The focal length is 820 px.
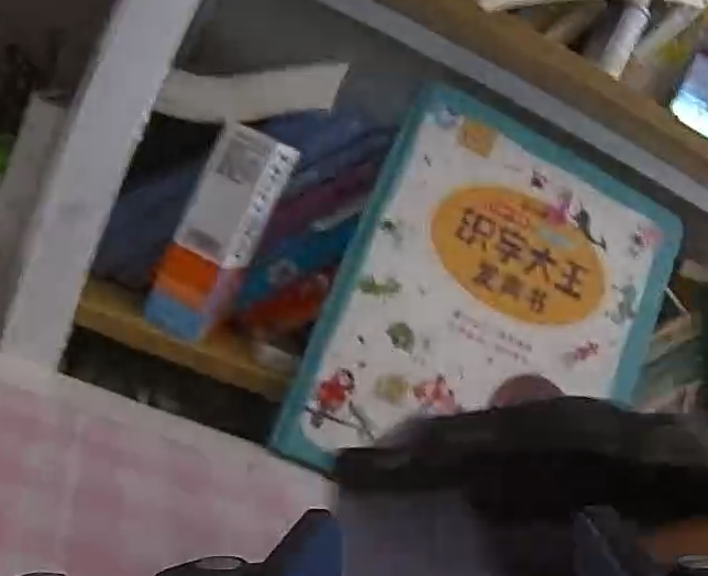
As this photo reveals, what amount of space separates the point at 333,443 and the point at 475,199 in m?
0.199

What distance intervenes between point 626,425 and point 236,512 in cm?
24.7

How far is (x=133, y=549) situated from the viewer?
0.354 meters

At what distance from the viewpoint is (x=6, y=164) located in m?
0.544

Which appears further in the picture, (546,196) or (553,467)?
(546,196)

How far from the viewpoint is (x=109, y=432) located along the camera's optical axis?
1.488 ft

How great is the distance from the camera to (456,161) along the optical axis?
58.2 centimetres

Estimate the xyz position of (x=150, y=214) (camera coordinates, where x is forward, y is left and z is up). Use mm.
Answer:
(578, 147, 53)

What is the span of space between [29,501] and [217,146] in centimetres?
30.0

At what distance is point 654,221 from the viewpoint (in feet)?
2.035

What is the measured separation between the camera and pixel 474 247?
1.894 feet

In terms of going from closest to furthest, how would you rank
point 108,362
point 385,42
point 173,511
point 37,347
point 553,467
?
point 553,467, point 173,511, point 37,347, point 108,362, point 385,42

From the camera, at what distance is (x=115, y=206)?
0.582 m

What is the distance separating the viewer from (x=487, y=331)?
0.573 m

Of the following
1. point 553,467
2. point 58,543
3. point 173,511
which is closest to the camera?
point 553,467

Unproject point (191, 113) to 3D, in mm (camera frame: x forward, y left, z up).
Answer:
(523, 107, 113)

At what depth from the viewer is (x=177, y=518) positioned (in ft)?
1.306

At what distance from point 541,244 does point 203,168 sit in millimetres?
251

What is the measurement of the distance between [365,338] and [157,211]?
6.90 inches

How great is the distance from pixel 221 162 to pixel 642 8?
1.111 feet

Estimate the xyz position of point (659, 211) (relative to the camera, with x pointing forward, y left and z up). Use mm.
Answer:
(623, -242, 63)

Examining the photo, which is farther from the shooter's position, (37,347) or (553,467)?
(37,347)

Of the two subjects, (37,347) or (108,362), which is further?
(108,362)
